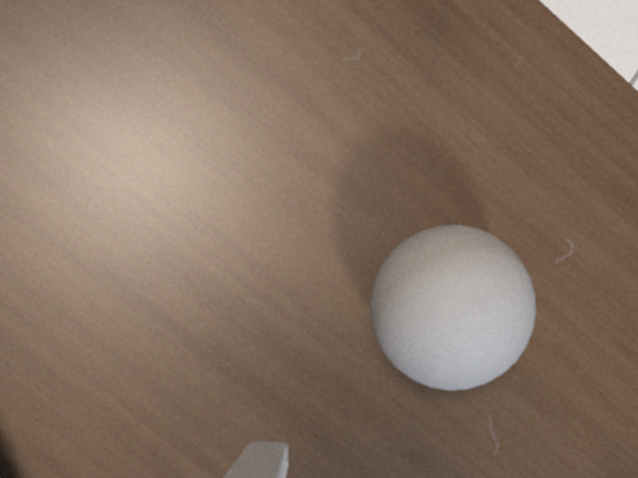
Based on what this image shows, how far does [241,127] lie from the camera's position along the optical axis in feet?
0.724

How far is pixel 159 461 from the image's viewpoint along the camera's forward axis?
8.47 inches

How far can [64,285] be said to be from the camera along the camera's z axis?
0.215m

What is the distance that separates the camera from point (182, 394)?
0.710 ft

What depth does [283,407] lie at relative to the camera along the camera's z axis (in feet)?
0.717

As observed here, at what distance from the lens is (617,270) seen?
22.8cm

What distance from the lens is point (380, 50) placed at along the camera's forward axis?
22.5 cm

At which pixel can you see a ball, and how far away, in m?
(452, 307), 0.184 m

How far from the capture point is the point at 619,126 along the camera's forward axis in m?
0.230

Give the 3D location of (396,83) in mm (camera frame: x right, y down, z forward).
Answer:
(21, -41, 225)

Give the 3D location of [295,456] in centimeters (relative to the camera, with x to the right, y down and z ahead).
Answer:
(-0.6, 5.6, 21.8)
